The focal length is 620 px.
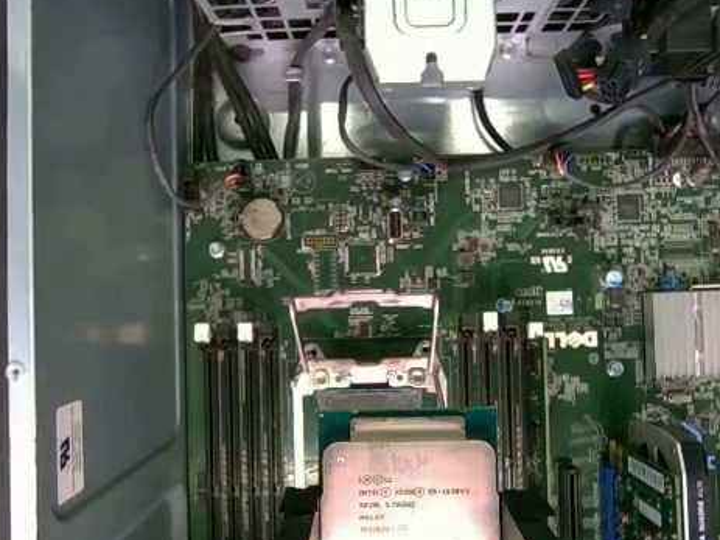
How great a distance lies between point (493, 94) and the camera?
0.32 metres

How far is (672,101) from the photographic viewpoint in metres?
0.29

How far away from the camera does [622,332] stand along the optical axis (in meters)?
0.30

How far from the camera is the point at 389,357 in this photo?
29.9 centimetres

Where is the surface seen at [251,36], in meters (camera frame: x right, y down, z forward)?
(-0.055, -0.117, 0.310)

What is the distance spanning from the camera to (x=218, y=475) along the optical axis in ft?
0.99

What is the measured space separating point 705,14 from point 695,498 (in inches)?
7.20

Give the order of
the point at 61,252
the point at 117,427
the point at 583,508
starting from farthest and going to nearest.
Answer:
the point at 583,508 → the point at 117,427 → the point at 61,252

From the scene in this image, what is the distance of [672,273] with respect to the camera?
0.30 m

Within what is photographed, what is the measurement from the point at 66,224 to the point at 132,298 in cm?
6.3

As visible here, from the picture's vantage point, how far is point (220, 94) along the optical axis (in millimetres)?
326

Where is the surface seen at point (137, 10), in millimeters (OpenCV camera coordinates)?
(-93, -109, 259)

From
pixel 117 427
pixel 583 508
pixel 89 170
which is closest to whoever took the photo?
pixel 89 170

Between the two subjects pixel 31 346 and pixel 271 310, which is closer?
pixel 31 346

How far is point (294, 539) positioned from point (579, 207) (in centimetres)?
23.3

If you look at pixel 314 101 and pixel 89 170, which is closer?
pixel 89 170

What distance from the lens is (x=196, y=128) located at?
32.4cm

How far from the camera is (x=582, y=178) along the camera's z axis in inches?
11.88

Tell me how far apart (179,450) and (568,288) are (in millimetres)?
205

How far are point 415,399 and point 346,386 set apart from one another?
34mm

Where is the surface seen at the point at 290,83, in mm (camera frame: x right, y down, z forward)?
(-37, -98, 324)

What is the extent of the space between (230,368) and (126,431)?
69 mm

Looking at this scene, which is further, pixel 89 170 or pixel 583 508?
pixel 583 508
